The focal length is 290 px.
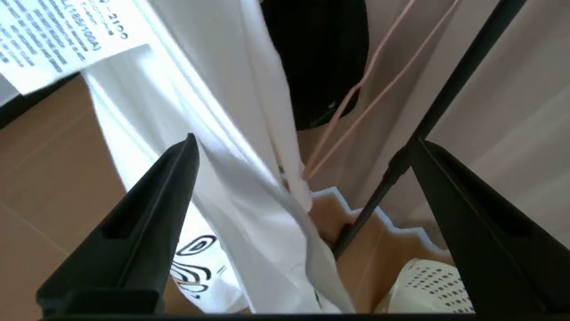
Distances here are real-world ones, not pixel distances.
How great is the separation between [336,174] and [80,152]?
128.3cm

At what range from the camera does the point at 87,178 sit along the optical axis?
1.394 metres

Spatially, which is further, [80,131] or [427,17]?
[80,131]

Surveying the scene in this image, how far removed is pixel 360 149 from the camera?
1.057 metres

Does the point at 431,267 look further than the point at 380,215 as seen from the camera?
No

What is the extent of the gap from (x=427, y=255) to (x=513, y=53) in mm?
946

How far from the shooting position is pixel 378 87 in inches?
32.12

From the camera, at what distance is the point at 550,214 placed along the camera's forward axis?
0.817 m

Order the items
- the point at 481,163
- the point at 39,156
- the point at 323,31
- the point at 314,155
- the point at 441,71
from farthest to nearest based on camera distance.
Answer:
the point at 39,156 → the point at 314,155 → the point at 481,163 → the point at 441,71 → the point at 323,31

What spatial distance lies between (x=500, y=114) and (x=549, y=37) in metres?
0.192

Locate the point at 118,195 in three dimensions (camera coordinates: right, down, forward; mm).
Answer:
(-767, 160, 1346)

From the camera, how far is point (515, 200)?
0.834 m

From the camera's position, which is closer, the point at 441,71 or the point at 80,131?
the point at 441,71

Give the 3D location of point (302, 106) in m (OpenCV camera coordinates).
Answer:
(0.046, -0.126, 0.667)

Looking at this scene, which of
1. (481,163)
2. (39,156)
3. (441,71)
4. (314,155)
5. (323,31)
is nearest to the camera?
(323,31)

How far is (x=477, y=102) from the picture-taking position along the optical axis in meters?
0.693

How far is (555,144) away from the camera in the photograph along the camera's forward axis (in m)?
0.660

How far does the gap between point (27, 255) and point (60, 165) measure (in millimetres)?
442

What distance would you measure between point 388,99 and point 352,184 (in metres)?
0.508

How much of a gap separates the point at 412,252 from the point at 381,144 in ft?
2.060

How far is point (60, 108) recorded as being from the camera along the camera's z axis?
1.601 metres

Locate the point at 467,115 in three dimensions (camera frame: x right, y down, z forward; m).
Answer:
(0.474, -0.118, 0.736)

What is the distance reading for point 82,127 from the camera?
1.539 meters
